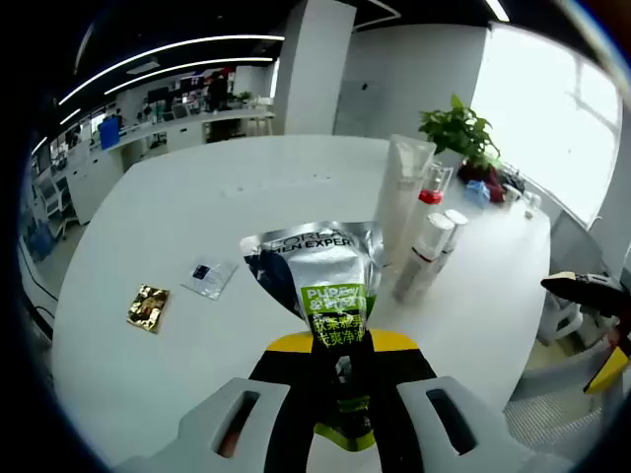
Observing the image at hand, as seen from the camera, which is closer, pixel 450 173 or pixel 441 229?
pixel 441 229

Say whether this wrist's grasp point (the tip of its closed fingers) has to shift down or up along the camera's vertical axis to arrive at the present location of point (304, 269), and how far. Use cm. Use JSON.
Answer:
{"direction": "up", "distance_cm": 3.8}

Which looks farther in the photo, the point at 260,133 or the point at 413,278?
the point at 260,133

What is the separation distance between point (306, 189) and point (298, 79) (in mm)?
2343

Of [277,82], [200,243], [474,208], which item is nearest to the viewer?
[200,243]

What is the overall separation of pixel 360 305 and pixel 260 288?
7.11 inches

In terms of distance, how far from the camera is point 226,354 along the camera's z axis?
0.552ft

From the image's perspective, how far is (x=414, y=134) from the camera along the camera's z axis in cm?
222.5

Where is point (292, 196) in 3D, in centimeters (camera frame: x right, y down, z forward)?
(-9.4, -9.7, 42.8)

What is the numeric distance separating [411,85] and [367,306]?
9.465 ft

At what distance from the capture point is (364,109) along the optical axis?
8.563ft

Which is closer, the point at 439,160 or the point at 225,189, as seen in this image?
the point at 225,189

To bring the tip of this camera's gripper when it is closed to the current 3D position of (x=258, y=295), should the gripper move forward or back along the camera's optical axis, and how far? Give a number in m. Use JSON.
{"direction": "forward", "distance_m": 0.109}

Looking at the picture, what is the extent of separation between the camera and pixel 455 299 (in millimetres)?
273

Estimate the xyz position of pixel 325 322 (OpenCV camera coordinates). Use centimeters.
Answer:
(-0.5, 3.9, 9.5)

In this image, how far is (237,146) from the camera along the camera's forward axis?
2.329ft

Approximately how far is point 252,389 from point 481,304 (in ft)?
1.126

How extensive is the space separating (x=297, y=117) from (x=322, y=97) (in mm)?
443

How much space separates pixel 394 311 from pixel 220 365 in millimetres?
211

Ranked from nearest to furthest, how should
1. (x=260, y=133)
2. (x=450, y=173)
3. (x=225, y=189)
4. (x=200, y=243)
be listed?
1. (x=450, y=173)
2. (x=200, y=243)
3. (x=225, y=189)
4. (x=260, y=133)

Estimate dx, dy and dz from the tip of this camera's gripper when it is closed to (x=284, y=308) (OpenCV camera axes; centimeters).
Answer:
(-5.7, 2.5, 10.1)

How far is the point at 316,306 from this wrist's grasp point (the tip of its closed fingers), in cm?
3.6

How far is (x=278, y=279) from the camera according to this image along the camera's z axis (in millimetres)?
96

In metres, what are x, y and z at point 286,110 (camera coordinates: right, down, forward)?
(-0.612, -1.604, 2.124)

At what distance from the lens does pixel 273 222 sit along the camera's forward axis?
34.9cm

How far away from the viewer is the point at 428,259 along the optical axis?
7.98 inches

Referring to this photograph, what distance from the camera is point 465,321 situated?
0.240 m
